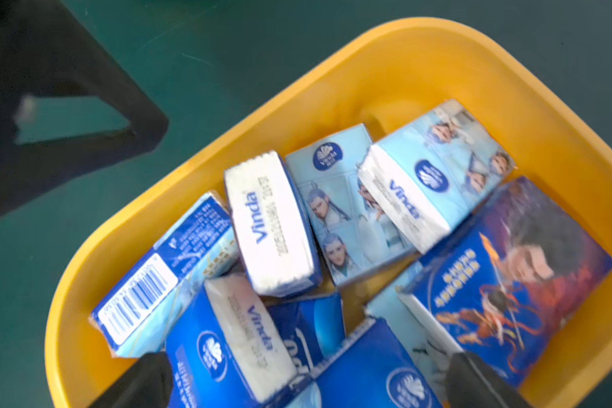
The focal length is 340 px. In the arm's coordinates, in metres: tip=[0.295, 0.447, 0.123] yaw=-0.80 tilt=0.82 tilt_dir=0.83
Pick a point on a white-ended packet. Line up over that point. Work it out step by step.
White-ended packet: at (273, 224)
Going straight down, the gripper lands at: (307, 355)
Gap right in the image ~ -0.013 m
Gap up in the image ~ 0.052 m
Image right, in the arm's axes = (cos(yaw), sin(yaw)) = (cos(-0.80), sin(-0.80)) = (0.697, -0.717)
Image up, in the arm's axes = (-sin(yaw), cos(yaw)) = (0.717, 0.697)
Move = gap right * image right + gap up * image up = -0.013 * (0.697, -0.717) + 0.052 * (0.717, 0.697) = (0.028, 0.046) m
Goal = tip + move = (0.295, 0.447) + (0.028, 0.046) = (0.323, 0.493) m
Distance to move = sqrt(0.028**2 + 0.046**2) = 0.054 m
Lined up before moving (within 0.02 m)? 0.054 >= 0.02, so no
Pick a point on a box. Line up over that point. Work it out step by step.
Box: at (590, 141)
Going straight down, the gripper lands at: (307, 355)
Gap right in the image ~ 0.130 m
Gap up in the image ~ 0.087 m
Image right, in the arm's axes = (cos(yaw), sin(yaw)) = (cos(-0.80), sin(-0.80)) = (0.697, -0.717)
Image up, in the arm's axes = (-sin(yaw), cos(yaw)) = (0.717, 0.697)
Move = gap right * image right + gap up * image up = 0.130 * (0.697, -0.717) + 0.087 * (0.717, 0.697) = (0.153, -0.033) m
Goal = tip + move = (0.295, 0.447) + (0.153, -0.033) = (0.448, 0.414) m
Distance to move = sqrt(0.153**2 + (-0.033)**2) = 0.157 m
Lined up before moving (within 0.02 m)? 0.157 >= 0.02, so no
